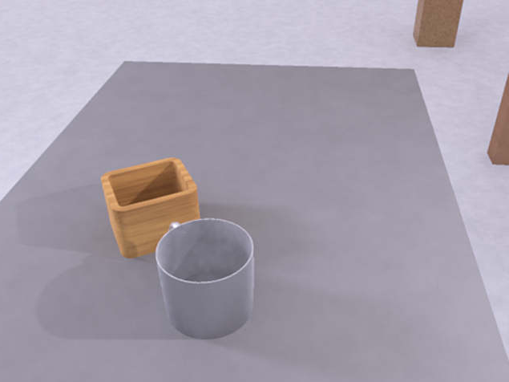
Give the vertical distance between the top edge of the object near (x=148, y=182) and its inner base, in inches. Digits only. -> 2.5
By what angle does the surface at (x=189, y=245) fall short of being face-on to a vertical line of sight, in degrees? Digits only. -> 89
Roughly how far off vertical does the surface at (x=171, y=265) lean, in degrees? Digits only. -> 1
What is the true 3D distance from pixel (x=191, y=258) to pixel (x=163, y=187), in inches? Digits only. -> 5.8
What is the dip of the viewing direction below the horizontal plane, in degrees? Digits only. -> 35
